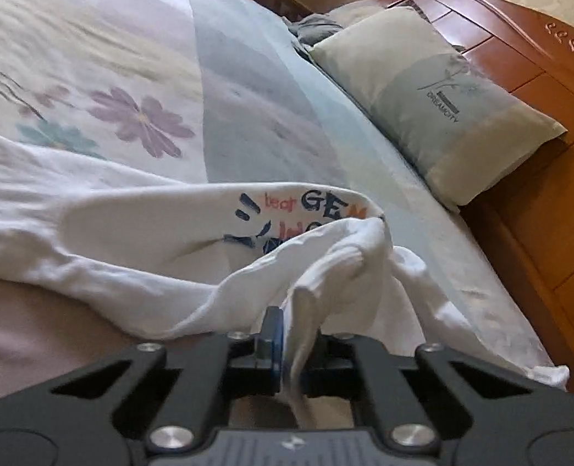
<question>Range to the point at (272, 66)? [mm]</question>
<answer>776 mm</answer>
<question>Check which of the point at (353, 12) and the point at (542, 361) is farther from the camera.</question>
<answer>The point at (353, 12)</answer>
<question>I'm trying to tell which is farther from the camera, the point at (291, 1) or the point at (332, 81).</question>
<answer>The point at (291, 1)</answer>
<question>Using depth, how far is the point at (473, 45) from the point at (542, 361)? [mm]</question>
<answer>1064 mm</answer>
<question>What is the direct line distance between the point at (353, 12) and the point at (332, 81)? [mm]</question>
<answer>599 mm</answer>
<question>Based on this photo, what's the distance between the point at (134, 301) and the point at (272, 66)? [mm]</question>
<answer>682 mm</answer>
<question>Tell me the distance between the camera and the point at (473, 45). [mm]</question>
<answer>1216 mm</answer>
